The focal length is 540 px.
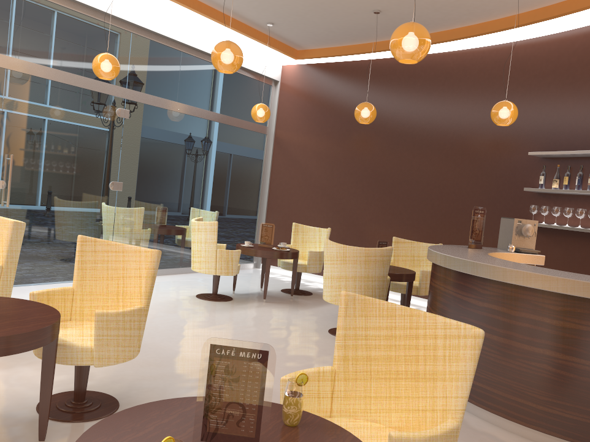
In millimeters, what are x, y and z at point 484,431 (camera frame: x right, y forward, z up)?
(1265, 3643, -1407)

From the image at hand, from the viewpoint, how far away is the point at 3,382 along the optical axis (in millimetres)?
3567

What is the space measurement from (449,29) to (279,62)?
3.34 m

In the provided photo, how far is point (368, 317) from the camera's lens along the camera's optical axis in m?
2.49

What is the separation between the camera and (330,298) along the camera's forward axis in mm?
5696

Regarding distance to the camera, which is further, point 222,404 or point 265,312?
point 265,312

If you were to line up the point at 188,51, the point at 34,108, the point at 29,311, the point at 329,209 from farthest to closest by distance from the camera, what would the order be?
1. the point at 329,209
2. the point at 188,51
3. the point at 34,108
4. the point at 29,311

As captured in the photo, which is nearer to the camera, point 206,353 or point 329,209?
point 206,353

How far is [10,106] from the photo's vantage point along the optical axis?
242 inches

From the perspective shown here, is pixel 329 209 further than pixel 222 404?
Yes

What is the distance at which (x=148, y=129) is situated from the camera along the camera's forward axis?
25.5 feet

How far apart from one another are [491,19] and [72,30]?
534cm

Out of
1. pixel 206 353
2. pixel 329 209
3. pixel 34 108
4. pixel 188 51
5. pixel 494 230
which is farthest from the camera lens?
pixel 329 209

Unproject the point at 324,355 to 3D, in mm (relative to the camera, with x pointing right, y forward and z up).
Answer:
(274, 5014, -1237)

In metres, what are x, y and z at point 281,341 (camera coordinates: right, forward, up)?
(-0.13, 5.33, -1.18)

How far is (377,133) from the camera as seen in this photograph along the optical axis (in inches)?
349

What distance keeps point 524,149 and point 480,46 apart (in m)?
1.85

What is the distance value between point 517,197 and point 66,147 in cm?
581

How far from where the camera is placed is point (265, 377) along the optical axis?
1506 millimetres

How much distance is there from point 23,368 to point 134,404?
1.01 metres

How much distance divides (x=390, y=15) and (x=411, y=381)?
6146 mm

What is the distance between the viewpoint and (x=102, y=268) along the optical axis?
363 cm

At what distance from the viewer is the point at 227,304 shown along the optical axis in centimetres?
676
